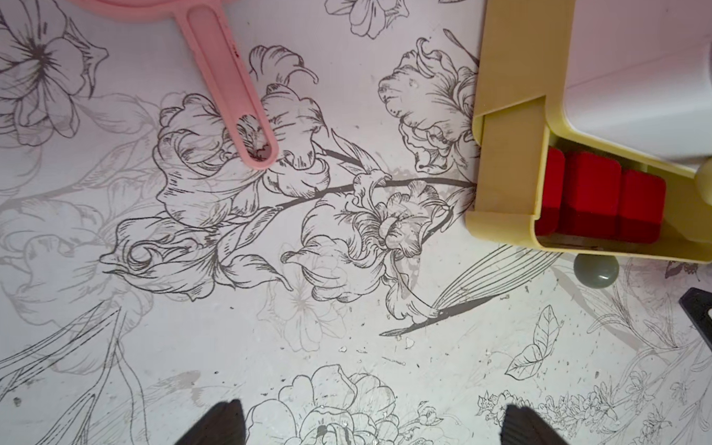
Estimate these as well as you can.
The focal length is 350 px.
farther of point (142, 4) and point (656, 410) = Point (656, 410).
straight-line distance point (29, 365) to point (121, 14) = 15.9 centimeters.
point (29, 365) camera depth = 17.2 centimeters.
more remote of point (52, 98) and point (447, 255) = Point (447, 255).
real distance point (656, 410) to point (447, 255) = 30.9 centimeters.
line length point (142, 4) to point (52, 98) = 5.7 centimeters.
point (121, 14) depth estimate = 17.0 centimeters.
